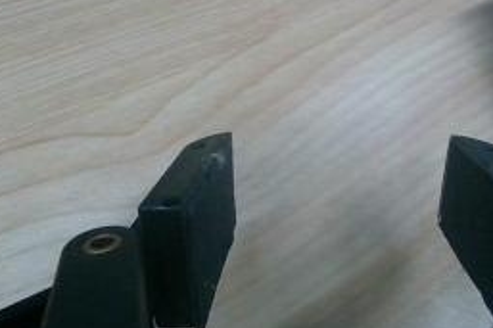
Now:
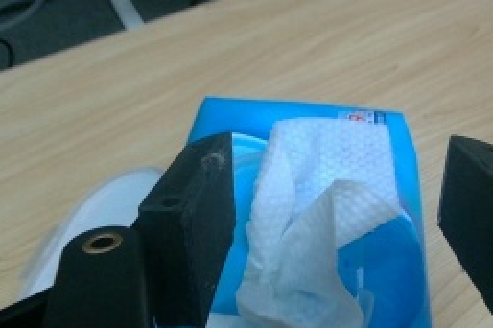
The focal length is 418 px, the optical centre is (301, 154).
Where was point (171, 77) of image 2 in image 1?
out of view
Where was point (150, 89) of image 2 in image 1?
out of view
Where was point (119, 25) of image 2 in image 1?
out of view
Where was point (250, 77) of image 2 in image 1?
out of view
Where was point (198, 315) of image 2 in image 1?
on the gripper
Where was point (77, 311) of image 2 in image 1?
on the gripper
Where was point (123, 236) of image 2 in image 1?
on the gripper
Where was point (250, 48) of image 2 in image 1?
out of view
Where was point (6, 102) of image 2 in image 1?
out of view
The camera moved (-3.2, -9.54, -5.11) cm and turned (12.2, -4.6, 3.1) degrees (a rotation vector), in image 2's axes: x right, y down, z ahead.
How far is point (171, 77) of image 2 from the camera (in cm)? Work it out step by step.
In image 1: out of view, so can't triangulate
Depth: about 34.9 cm
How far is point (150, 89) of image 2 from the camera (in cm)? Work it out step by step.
In image 1: out of view, so can't triangulate
Depth: about 34.0 cm
